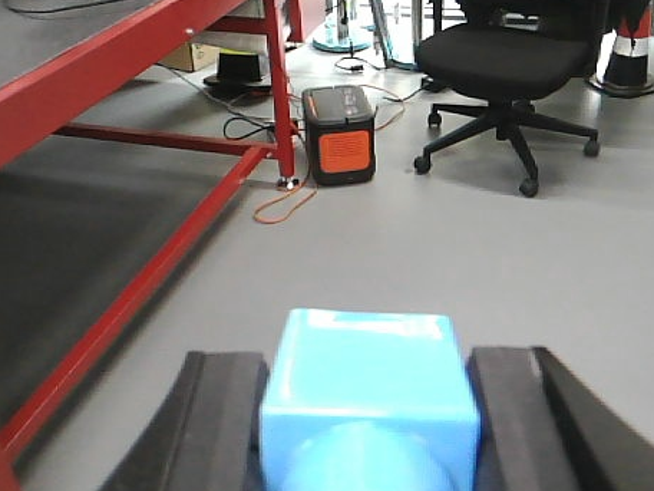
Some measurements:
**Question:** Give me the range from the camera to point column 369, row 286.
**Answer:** ~194 cm

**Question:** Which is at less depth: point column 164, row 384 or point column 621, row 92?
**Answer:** point column 164, row 384

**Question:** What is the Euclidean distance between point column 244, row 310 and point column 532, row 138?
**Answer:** ~136 cm

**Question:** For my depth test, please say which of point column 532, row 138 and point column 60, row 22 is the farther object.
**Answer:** point column 532, row 138

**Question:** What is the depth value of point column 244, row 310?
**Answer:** ~190 cm

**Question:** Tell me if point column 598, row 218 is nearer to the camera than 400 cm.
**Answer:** yes

